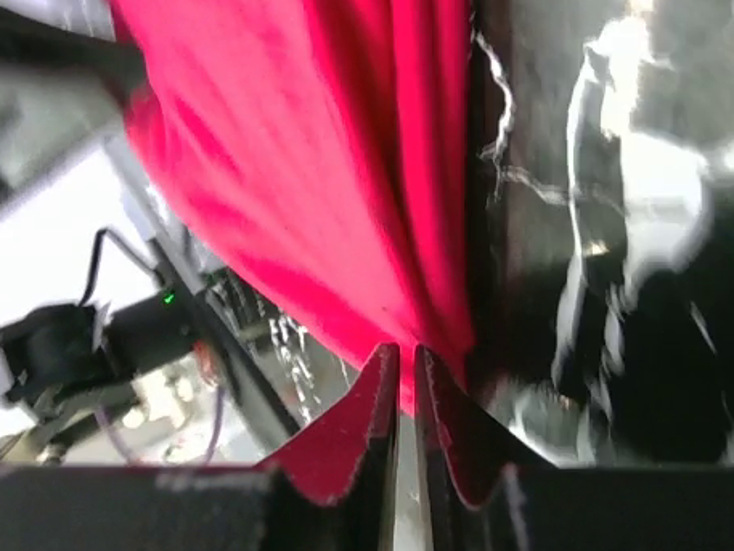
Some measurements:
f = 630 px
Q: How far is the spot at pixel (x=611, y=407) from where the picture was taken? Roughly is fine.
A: roughly 11 centimeters
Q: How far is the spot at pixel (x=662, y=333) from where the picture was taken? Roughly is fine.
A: roughly 9 centimeters
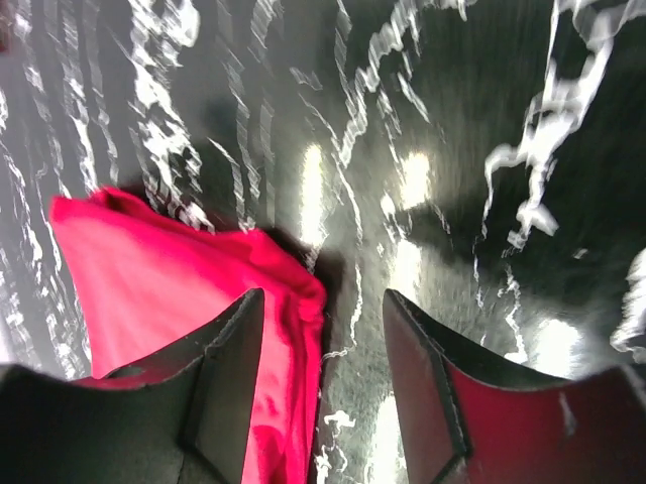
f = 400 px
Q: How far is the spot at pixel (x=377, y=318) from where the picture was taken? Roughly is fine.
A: roughly 19 centimeters
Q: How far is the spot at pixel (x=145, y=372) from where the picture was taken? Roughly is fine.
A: roughly 7 centimeters
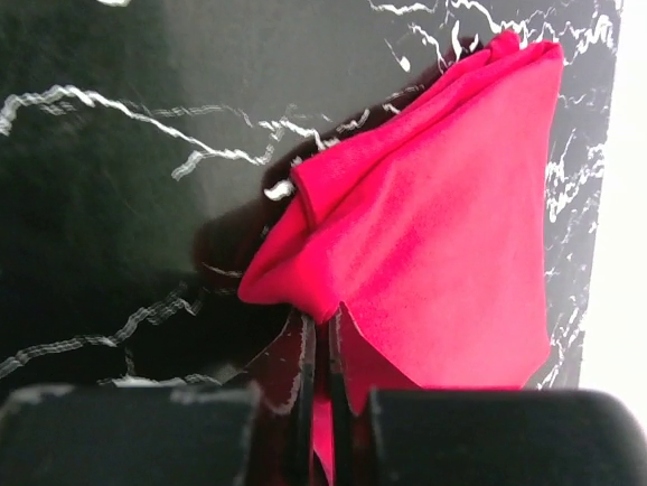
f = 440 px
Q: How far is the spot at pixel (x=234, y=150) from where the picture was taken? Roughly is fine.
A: roughly 13 centimeters
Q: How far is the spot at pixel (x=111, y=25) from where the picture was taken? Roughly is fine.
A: roughly 10 centimeters
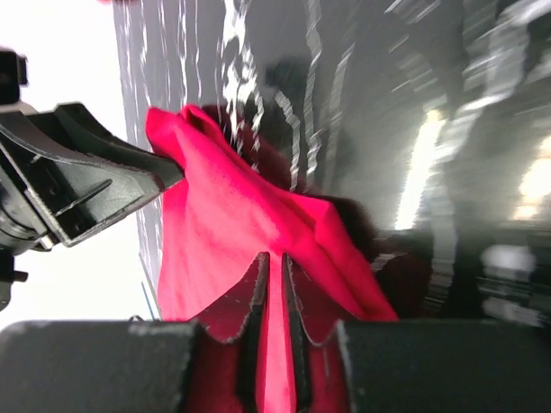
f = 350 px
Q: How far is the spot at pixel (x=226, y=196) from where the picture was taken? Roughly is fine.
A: roughly 19 centimeters
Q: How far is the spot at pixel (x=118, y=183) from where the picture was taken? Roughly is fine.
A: roughly 24 centimeters
